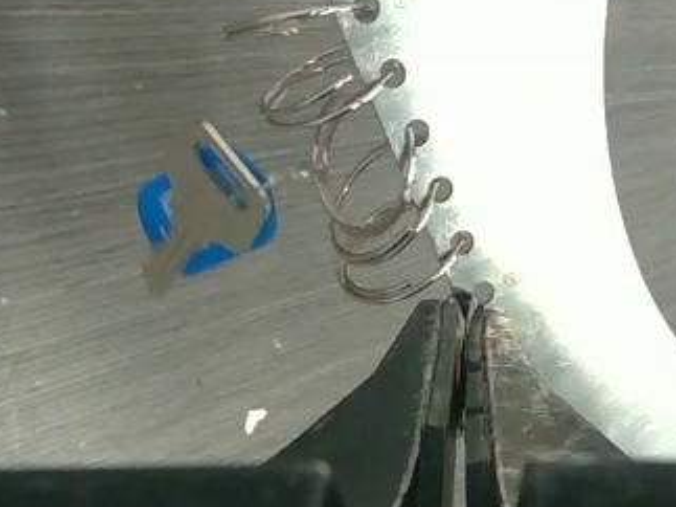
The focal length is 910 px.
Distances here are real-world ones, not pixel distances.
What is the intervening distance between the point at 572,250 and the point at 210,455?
0.640 ft

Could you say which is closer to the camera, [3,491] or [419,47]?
[3,491]

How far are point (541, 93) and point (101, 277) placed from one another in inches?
7.13

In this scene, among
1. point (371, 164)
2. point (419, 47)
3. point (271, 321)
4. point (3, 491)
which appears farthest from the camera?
point (371, 164)

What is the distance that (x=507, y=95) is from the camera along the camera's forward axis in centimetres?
14.2

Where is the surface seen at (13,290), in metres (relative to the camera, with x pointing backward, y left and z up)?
(-0.271, 0.090, -0.010)

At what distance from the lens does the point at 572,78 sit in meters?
0.144

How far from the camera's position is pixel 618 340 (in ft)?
0.514

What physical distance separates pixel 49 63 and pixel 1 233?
0.169 ft

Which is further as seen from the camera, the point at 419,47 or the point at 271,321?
the point at 271,321

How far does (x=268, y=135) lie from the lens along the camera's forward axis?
1.092 ft

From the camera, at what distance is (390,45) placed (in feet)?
0.450

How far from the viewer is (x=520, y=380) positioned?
0.341 feet

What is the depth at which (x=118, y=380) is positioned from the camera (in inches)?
11.49

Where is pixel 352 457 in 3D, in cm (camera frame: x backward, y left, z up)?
(-8.2, -0.2, -1.8)

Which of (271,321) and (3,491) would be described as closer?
(3,491)

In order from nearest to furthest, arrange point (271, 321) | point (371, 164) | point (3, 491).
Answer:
point (3, 491), point (271, 321), point (371, 164)

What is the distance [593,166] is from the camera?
0.148 m

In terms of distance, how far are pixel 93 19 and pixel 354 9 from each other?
173 millimetres

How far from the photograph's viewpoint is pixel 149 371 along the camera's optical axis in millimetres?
299

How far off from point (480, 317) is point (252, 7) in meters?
0.226

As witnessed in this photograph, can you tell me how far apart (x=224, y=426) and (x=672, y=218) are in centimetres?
34.9

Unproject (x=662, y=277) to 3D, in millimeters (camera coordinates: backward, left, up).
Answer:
(-536, -200, -15)
